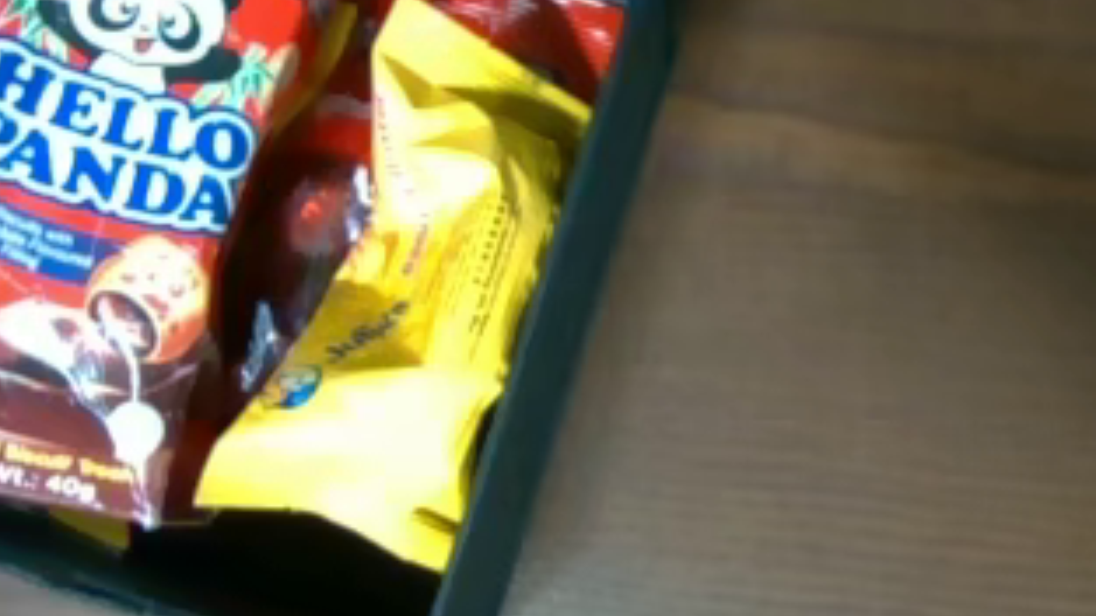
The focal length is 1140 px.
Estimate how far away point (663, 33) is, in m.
0.293
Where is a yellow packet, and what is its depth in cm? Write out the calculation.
Position in the image: (344, 449)
Opposite edges: (325, 516), (508, 57)
Apparent size = √((508 - 325)² + (516 - 57)²) = 494 px
Actual size ≈ 11.1 cm
Distance from the camera = focal length × actual size / apparent size = 1140 × 11.1 / 494 = 25.6 cm
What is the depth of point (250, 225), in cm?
26.7
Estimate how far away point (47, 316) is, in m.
0.229
